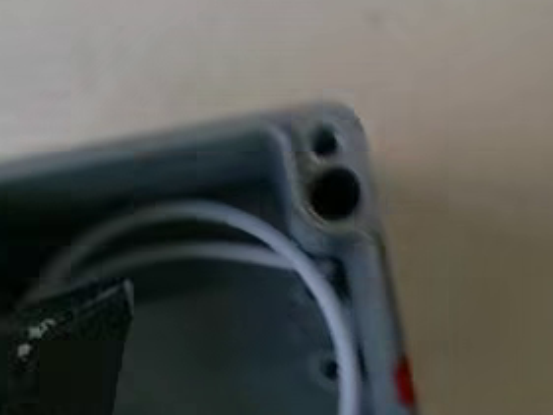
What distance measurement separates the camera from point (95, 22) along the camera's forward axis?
0.147m

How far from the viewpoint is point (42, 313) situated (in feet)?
0.265

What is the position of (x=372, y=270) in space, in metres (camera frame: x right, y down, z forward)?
(0.013, 0.008, 0.101)

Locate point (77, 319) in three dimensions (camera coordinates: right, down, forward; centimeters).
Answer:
(-2.1, 1.2, 8.3)

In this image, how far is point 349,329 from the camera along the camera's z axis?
11.6cm

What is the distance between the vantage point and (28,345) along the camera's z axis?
0.073m

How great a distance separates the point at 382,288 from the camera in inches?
3.96

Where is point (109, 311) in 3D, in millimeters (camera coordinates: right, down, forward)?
(-20, 12, 92)

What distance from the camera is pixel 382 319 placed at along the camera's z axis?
0.100 meters

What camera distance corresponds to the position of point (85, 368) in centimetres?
8.3

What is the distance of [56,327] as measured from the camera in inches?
3.05

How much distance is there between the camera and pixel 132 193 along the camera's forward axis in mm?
112
